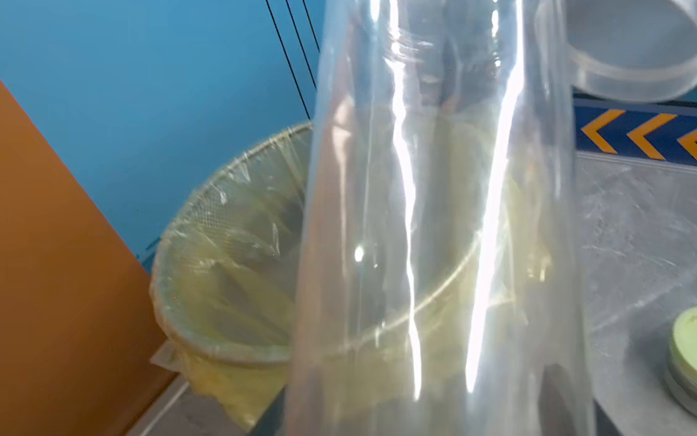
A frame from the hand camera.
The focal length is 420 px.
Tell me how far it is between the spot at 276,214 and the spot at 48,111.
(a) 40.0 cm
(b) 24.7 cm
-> b
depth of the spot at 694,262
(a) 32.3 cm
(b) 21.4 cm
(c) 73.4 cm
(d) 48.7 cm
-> d
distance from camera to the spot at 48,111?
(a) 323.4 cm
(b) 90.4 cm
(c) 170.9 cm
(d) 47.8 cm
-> d
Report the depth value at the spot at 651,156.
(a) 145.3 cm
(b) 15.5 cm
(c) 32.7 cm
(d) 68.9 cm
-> d
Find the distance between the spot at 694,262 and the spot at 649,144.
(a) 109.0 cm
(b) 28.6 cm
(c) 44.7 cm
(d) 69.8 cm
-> b
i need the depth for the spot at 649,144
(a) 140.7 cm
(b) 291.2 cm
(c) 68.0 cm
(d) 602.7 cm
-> c
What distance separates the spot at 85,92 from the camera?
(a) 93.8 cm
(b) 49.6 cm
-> b
